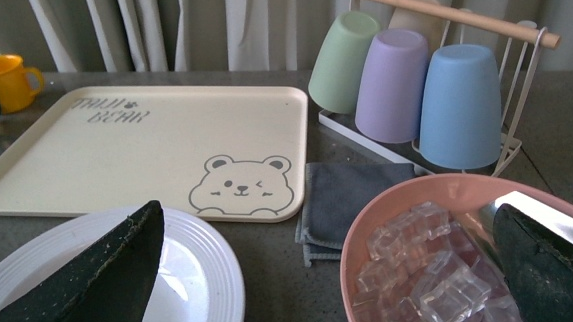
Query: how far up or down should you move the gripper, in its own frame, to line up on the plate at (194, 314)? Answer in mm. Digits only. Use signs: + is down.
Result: 215
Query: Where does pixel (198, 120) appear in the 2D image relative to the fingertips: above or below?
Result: above
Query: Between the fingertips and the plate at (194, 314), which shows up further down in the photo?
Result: the plate at (194, 314)
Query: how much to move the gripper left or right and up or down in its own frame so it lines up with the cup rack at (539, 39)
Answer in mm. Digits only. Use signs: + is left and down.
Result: [-212, 43]
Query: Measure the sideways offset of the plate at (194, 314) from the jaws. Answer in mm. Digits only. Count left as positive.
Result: 88
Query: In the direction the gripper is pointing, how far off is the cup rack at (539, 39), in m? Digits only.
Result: 0.274
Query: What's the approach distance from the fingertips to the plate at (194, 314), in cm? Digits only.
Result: 11.8
